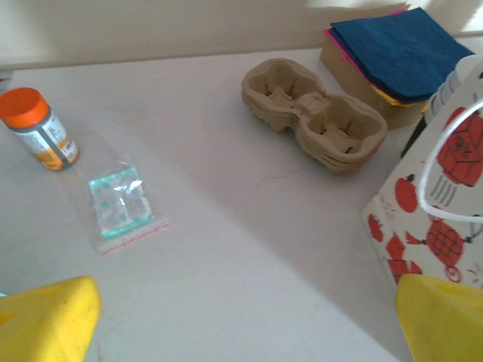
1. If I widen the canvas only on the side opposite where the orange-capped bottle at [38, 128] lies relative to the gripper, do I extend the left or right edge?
right
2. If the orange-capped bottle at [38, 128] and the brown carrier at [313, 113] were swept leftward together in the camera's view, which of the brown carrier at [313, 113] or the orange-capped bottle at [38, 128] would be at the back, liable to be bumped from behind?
the brown carrier
